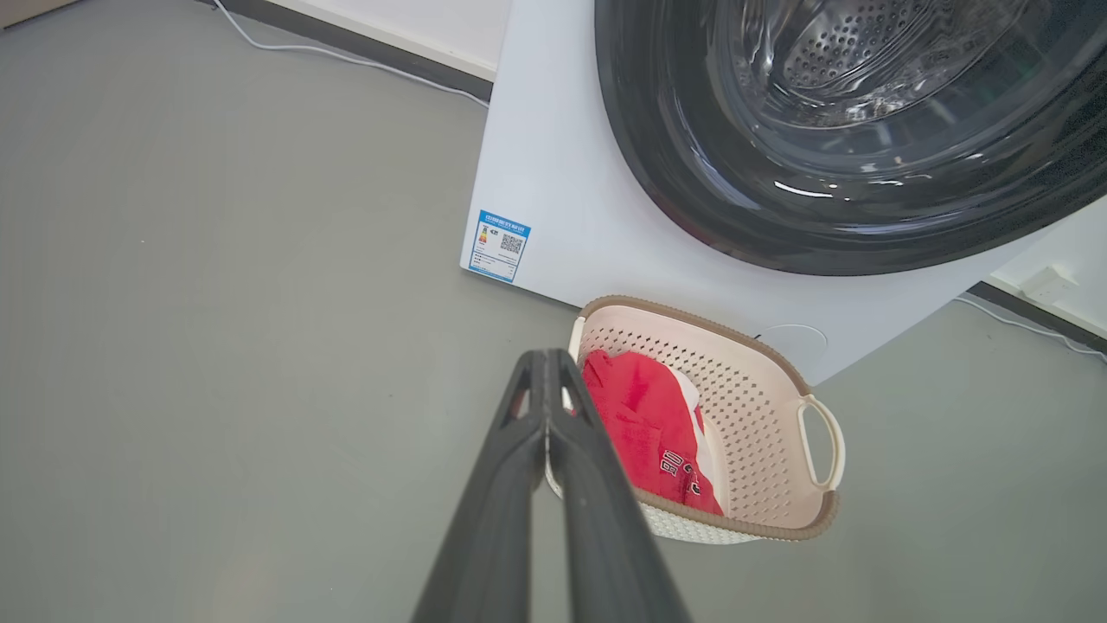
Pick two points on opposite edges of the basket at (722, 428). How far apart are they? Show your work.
Actual size ≈ 30.3 cm
Opposite edges: (667, 307), (772, 538)
Apparent size = sqrt((772 - 667)^2 + (538 - 307)^2) = 254 px
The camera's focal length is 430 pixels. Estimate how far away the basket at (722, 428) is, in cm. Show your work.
Distance from the camera = focal length * actual size / apparent size = 430 * 30.3 / 254 = 51.3 cm
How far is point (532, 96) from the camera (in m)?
0.463
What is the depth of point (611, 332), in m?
0.623
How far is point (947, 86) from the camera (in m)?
0.412
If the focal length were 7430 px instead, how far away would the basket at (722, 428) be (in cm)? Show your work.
Distance from the camera = focal length * actual size / apparent size = 7430 * 30.3 / 254 = 886.3 cm
